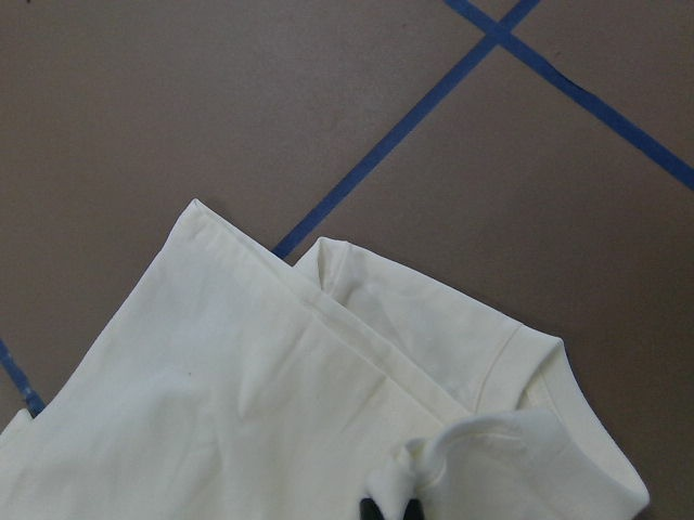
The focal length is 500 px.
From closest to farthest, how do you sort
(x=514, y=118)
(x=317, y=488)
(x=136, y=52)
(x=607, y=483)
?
(x=607, y=483) → (x=317, y=488) → (x=514, y=118) → (x=136, y=52)

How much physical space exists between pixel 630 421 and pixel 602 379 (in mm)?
25

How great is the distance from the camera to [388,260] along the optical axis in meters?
0.31

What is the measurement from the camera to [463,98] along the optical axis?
317 millimetres

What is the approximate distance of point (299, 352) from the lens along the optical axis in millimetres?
305

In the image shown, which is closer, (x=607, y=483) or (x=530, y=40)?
(x=607, y=483)

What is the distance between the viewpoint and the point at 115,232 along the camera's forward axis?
35.6cm

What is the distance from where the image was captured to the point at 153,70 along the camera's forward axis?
37.8cm

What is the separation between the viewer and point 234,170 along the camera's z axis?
0.34m

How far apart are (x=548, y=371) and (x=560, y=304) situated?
0.04 m

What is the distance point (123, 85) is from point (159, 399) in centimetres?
23.6

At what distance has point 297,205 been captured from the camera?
32.9 cm

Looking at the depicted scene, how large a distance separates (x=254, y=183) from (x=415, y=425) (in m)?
0.19

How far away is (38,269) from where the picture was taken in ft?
1.20

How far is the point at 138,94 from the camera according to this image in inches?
14.83

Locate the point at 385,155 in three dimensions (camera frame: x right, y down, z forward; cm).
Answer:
(2.4, -6.6, 32.2)

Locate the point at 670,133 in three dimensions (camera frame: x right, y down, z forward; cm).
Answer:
(18.4, -7.1, 28.5)

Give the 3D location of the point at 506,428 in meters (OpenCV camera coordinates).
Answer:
(0.063, 0.067, 0.198)

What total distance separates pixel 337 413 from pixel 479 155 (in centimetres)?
17.7

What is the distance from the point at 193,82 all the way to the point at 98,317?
7.14 inches

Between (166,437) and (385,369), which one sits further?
(166,437)

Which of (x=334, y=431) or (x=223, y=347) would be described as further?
(x=223, y=347)

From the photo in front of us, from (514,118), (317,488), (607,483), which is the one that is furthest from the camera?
(514,118)
